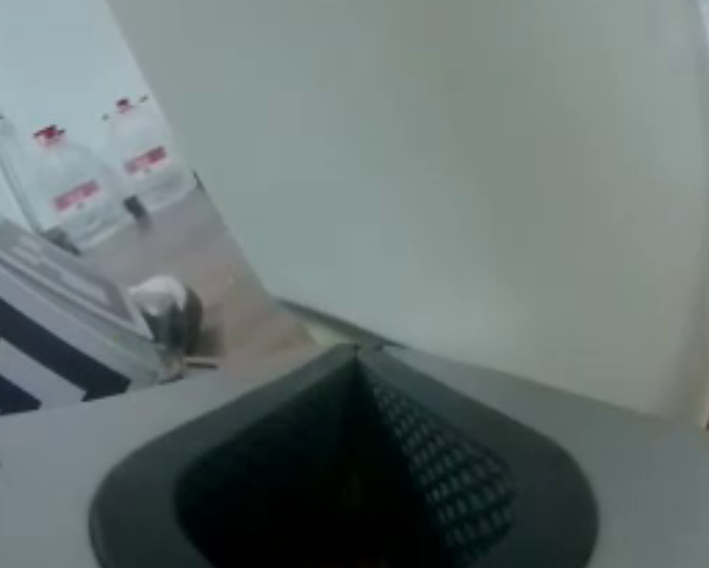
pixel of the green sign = not visible
